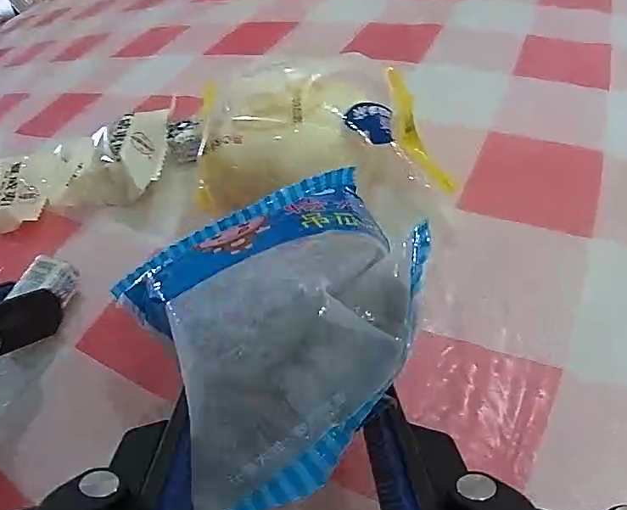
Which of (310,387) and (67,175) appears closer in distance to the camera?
(310,387)

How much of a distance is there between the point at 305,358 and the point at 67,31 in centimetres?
59.6

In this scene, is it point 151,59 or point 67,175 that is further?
point 151,59

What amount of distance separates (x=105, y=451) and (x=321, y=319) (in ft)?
0.333

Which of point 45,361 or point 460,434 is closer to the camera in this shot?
point 460,434

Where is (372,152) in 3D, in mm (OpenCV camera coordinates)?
(21, -37, 185)

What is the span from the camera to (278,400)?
0.327ft

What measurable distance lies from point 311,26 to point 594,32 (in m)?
0.199

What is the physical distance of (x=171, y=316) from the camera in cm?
11.2

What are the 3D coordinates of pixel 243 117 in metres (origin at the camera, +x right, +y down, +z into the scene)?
(-0.027, -0.053, 0.196)

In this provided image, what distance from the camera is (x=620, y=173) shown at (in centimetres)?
19.3

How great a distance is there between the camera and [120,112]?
0.326 metres

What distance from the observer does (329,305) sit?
0.342 feet

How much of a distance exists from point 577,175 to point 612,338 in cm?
8.1

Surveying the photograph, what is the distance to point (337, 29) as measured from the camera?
34.4cm

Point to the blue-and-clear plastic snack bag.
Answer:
(285,338)

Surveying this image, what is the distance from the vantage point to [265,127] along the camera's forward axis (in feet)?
0.627

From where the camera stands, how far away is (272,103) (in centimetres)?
19.7
